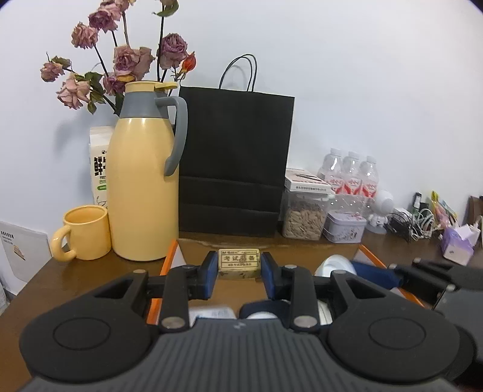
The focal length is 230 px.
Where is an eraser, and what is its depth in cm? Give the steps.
Position in the image: (239, 261)
Edge pixels: (239, 248), (239, 278)
Span in the image = 278 − 248 = 30 px
True span ≈ 1.9 cm
Distance = focal length × true span / span in the image = 230 × 1.9 / 30 = 14.6 cm
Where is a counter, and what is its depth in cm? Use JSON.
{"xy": [75, 272], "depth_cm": 30.7}
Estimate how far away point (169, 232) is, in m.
0.398
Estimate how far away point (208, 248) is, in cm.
34.5
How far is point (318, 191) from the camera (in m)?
0.471
